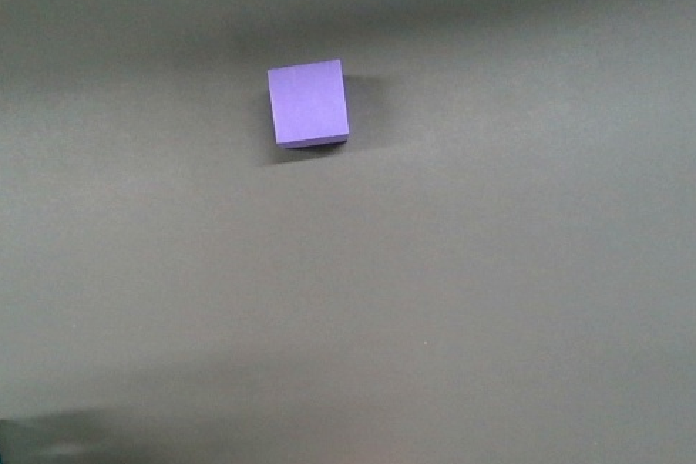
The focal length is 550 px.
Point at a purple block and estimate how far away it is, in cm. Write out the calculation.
Pixel: (305, 91)
Edges: (303, 65), (313, 144)
Span in pixels = sqrt((313 - 303)^2 + (144 - 65)^2) = 80 px
Real span ≈ 6.4 cm
Distance from the camera = focal length * real span / span in pixels = 550 * 6.4 / 80 = 44.0 cm
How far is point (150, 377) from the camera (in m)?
0.566
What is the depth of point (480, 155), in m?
0.511
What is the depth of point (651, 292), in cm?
52.3
